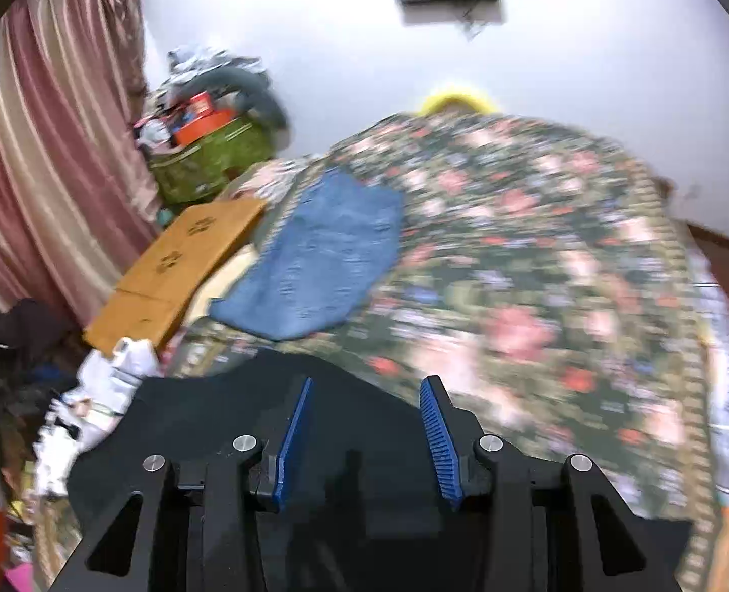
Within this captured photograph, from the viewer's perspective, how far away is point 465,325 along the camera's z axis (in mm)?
251

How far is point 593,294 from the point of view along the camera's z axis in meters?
0.27

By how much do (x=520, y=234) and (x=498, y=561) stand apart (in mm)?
345

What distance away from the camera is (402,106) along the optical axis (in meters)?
1.22

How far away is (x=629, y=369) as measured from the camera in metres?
0.23

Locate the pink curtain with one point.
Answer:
[47,177]

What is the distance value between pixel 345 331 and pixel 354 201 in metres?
0.32

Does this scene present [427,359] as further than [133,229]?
No

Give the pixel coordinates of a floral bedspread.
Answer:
[525, 257]

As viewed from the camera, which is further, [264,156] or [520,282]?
[264,156]

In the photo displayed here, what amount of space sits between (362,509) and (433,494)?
0.135 ft

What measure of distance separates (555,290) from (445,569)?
0.885 ft

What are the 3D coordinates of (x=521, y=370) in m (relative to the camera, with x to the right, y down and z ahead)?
(0.135, 0.063, 0.239)

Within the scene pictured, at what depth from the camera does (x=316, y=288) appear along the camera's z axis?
1.491ft

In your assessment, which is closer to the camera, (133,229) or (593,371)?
(593,371)

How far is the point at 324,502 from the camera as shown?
5.87 inches

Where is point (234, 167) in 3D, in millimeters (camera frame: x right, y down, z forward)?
(-510, -508, 1078)

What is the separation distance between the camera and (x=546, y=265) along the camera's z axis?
0.951 ft

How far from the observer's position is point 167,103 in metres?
1.20
